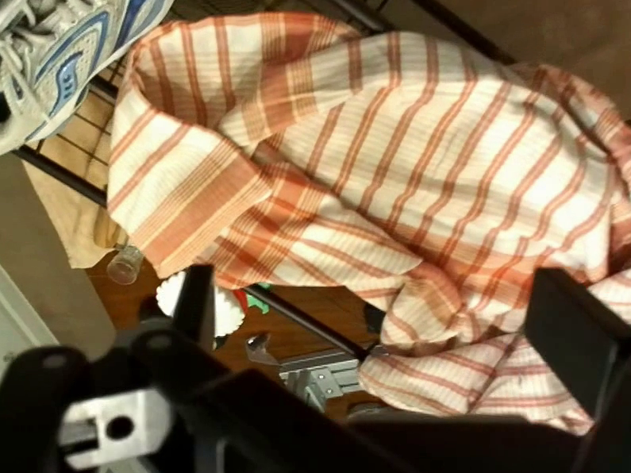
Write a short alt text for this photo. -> A crumpled striped cloth lies over a dark metal rack, seen from above a robot gripper.
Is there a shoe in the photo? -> Yes, at the top left.
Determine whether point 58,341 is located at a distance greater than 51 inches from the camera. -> Yes
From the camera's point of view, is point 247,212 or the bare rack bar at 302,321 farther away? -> bare rack bar at 302,321
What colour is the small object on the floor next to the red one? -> Green.
